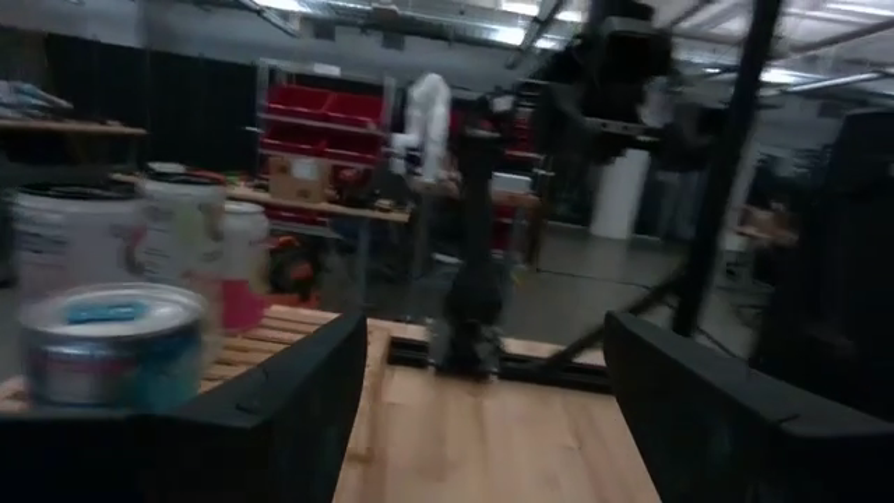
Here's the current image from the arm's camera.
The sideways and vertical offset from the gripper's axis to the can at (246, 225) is 201 millimetres to the left and 62 millimetres down.
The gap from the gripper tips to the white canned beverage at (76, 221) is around 237 millimetres.
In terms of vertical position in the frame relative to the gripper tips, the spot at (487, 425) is further down.
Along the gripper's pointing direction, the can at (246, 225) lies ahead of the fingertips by 307 millimetres.
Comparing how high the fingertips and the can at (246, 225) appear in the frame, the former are lower.
